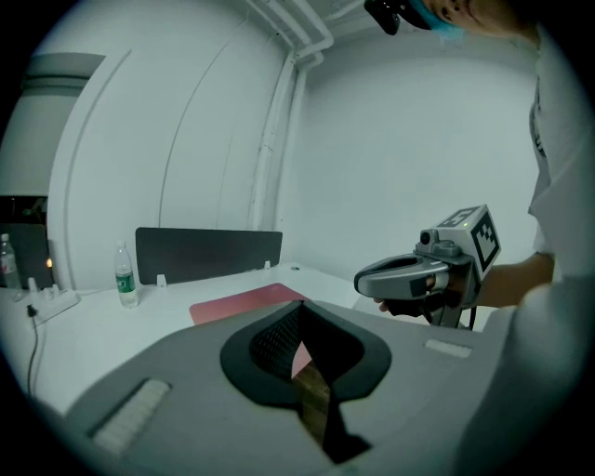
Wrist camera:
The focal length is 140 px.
Could you estimate how far pixel (204, 126) is from the camera? Report lengths in cm. Format: JSON
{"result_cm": 53.9}

what is distance of the mat @ (246, 303) to the camera
Report lengths in cm. Format: JSON
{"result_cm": 49.4}

I want to know how far pixel (277, 140) is from the camera. Report lengths in cm. Format: JSON
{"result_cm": 93.1}

I need to know if pixel (372, 244) is closer than 60cm to the camera. Format: JSON
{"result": false}

Given pixel (188, 252) and pixel (269, 267), return the one closer to the camera. Format: JSON
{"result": "pixel (188, 252)"}

Please report the distance between the lens and pixel (245, 229). Report lengths in cm. Format: JSON
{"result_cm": 88.0}

What's the distance from my viewpoint to pixel (349, 121)? Report lengths in cm. Format: JSON
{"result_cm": 87.1}

